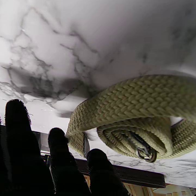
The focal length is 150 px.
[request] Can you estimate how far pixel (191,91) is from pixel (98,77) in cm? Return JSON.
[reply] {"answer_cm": 6.3}
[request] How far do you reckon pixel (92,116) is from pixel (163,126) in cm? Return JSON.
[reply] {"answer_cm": 6.1}
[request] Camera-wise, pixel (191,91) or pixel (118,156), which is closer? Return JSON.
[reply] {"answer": "pixel (191,91)"}
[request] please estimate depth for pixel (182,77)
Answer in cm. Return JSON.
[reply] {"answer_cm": 11.4}
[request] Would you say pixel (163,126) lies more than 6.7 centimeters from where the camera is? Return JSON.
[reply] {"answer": true}
